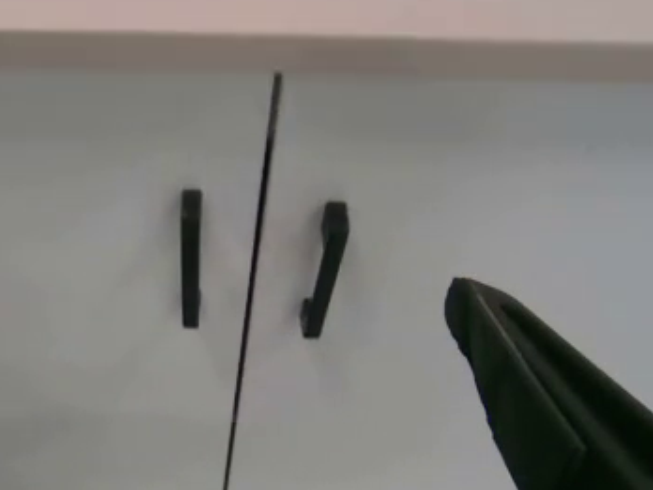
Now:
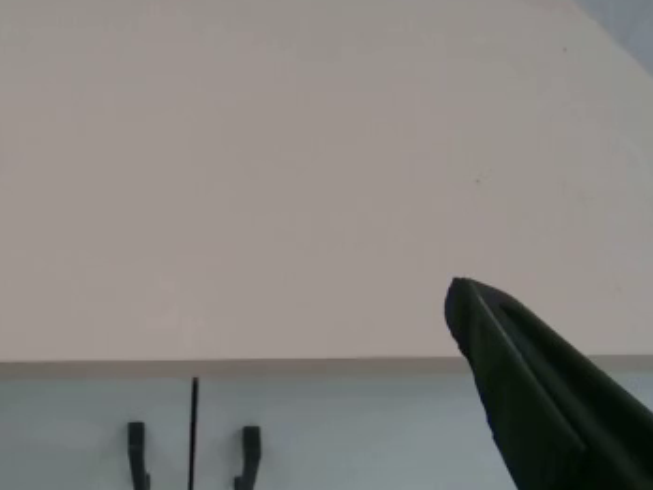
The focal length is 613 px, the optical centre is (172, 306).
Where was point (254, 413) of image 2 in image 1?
[341, 172]
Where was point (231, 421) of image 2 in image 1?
[311, 192]
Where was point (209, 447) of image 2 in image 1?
[278, 241]
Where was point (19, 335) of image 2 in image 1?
[55, 7]
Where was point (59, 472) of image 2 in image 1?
[92, 270]
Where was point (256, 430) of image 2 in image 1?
[341, 210]
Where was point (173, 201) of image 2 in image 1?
out of view
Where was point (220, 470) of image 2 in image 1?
[287, 286]
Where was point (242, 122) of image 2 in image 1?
out of view
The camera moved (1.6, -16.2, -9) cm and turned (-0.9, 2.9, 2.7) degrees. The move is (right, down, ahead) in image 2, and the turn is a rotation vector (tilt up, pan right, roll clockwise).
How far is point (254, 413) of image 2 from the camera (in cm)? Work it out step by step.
In image 1: (341, 172)
Lens distortion: small
With the camera's turn undone = (341, 172) rotated by (0.9, -2.9, -2.7) degrees = (302, 157)
Disparity in y = 157 - 413 = -256 px
Pixels from centre = 157 - 306 = -149 px
Depth = (focal length · move down - pixels from centre · move ahead) / disparity = (613 · (-16.2) - (-149) · (-9)) / (-256) = (-9930.6 - 1341) / (-256) = -11271.6 / (-256) = 44.0 cm
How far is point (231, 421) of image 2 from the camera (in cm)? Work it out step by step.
In image 1: (311, 192)
Lens distortion: small
With the camera's turn undone = (311, 192) rotated by (0.9, -2.9, -2.7) degrees = (273, 178)
Disparity in y = 178 - 421 = -243 px
Pixels from centre = 178 - 306 = -128 px
Depth = (focal length · move down - pixels from centre · move ahead) / disparity = (613 · (-16.2) - (-128) · (-9)) / (-243) = (-9930.6 - 1152) / (-243) = -11082.6 / (-243) = 45.6 cm
